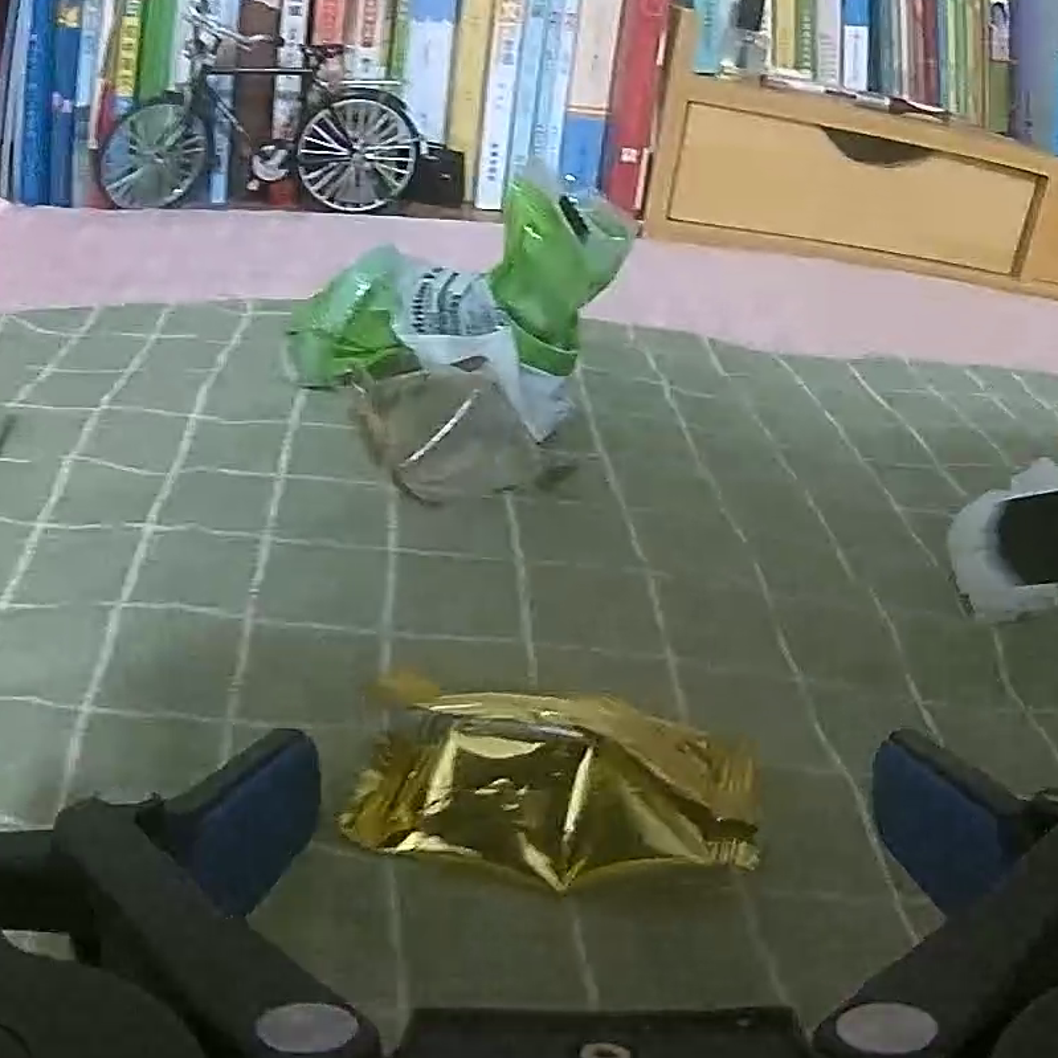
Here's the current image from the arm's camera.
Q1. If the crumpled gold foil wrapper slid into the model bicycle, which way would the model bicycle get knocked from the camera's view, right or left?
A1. Left.

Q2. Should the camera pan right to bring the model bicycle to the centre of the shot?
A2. No.

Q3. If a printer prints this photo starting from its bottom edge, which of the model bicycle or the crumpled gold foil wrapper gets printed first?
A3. The crumpled gold foil wrapper.

